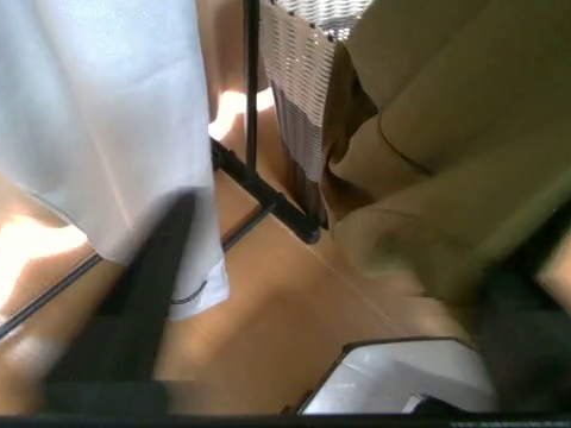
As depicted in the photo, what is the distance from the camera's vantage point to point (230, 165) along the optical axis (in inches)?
32.54

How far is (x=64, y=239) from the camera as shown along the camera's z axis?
75.4 centimetres

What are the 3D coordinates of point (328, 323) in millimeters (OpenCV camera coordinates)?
(82, 207, 736)

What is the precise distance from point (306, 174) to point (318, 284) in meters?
0.228

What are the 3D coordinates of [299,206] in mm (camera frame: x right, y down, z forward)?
(28, -16, 798)

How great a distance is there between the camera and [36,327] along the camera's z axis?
688 millimetres

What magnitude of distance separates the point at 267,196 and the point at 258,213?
3.9 cm

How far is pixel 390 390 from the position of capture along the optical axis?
466 mm

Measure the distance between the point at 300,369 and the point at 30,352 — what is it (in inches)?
18.61

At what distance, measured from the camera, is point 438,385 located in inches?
18.86

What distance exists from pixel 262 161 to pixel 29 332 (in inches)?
20.93

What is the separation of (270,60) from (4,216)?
522 mm

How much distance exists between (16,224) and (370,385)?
64.9 cm

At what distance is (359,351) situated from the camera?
47.5cm

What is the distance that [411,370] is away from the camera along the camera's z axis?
0.479m

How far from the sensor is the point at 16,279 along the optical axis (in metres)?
0.714

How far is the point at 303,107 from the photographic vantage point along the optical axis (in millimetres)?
545

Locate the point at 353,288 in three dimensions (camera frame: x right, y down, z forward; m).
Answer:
(0.135, 0.147, 0.771)
